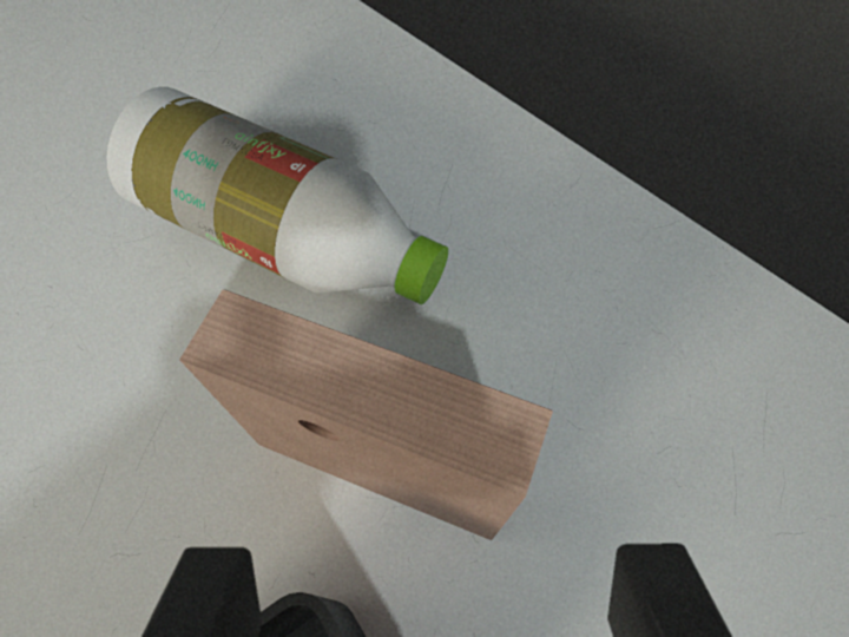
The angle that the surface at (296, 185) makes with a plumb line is 83 deg.
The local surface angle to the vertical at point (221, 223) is 25 deg.
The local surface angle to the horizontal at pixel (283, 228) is 44 deg.
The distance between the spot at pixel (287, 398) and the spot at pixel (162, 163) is 16.0 centimeters.
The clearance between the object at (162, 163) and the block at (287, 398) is 4.4 centimeters.
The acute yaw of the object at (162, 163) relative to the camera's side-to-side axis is 28 deg.
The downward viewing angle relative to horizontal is 64 deg.
